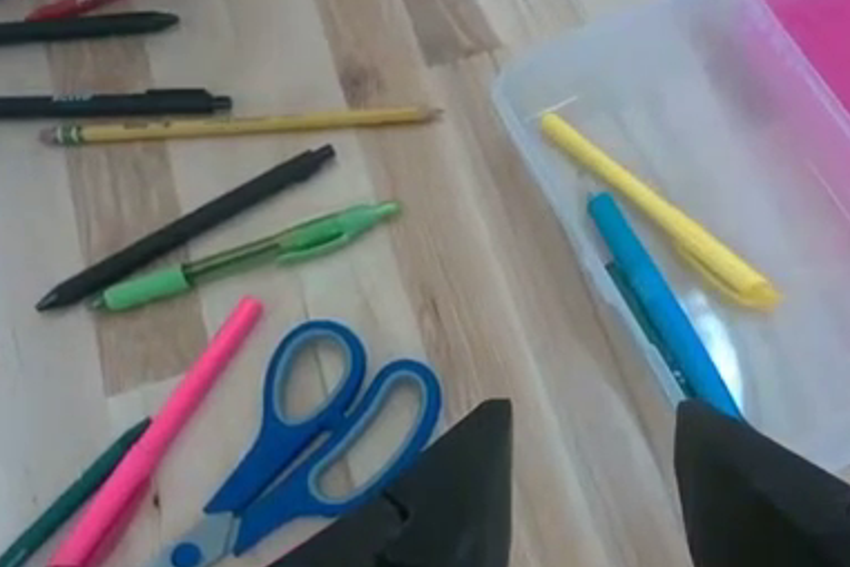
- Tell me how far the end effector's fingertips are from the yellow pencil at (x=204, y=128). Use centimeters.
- Roughly 30.3 centimeters.
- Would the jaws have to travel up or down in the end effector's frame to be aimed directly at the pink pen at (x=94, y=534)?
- Shift down.
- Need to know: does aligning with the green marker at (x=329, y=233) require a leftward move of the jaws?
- Yes.
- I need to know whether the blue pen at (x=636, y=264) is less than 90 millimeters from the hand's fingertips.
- No.
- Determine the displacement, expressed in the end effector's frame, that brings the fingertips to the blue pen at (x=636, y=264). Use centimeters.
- The gripper should go 3.7 centimeters right, 3.9 centimeters down and 20.6 centimeters forward.
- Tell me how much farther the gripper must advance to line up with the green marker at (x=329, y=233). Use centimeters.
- That'd be 21.9 centimeters.
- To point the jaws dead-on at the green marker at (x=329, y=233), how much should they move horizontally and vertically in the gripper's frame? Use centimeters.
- It's 9.9 centimeters left and 2.9 centimeters down.
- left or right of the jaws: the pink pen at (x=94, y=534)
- It's left for the pink pen at (x=94, y=534).
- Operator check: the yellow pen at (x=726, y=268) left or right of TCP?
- right
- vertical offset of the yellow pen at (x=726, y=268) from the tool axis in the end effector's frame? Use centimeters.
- Move the gripper 4.1 centimeters down.
